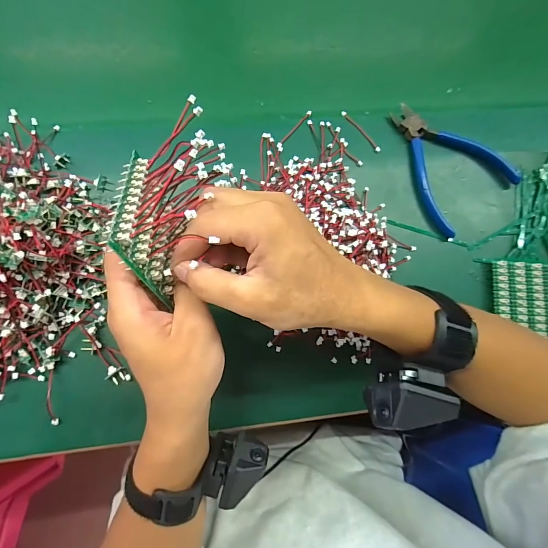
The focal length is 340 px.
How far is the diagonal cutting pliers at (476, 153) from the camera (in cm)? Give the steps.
Opposite edges: (389, 116), (521, 180)
Physical size parallel to the image plane ≈ 15.2 cm
Size in pixels = sqrt((521 - 389)^2 + (180 - 116)^2) = 147 px
Distance = focal length * physical size / size in pixels = 340 * 15.2 / 147 = 35.2 cm
